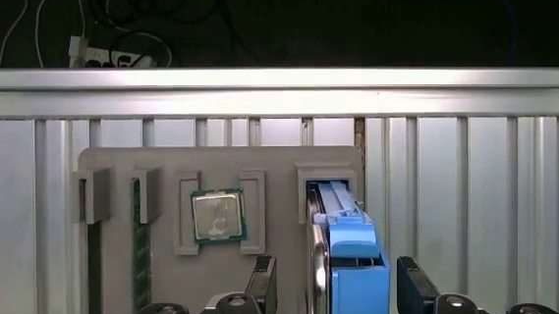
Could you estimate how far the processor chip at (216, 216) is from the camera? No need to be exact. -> 27 centimeters.
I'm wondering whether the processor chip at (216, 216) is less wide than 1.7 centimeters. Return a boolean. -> False
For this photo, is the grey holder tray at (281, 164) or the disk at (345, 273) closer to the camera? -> The disk.
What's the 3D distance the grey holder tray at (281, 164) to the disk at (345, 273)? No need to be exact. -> 16 centimeters.
